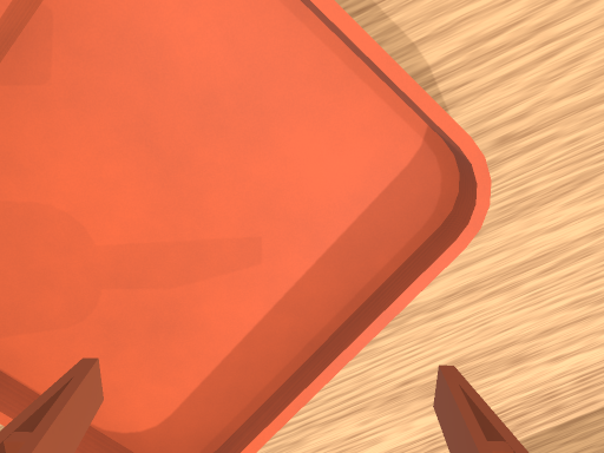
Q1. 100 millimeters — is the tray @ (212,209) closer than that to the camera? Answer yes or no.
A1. no

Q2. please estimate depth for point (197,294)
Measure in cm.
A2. It's roughly 23.9 centimeters from the lens.

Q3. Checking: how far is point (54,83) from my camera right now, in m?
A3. I'd estimate 0.206 meters.

